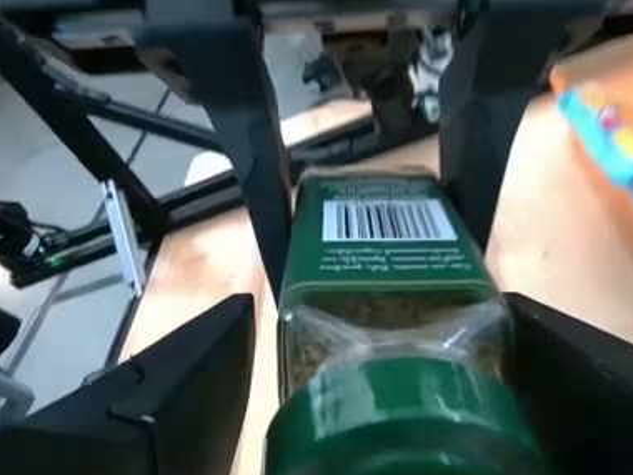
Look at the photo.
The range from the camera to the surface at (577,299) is 39.7 centimeters.
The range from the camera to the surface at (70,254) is 81.5 centimeters.
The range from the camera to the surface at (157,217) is 73.4 centimeters.
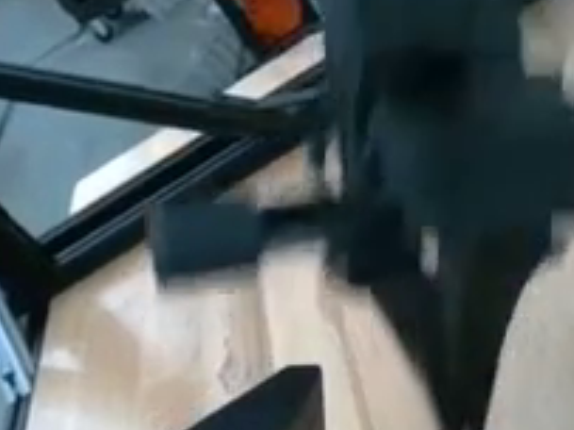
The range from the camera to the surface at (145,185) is 76.0 centimeters.
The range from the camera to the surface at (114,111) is 67.1 centimeters.
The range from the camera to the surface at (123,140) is 339.8 centimeters.
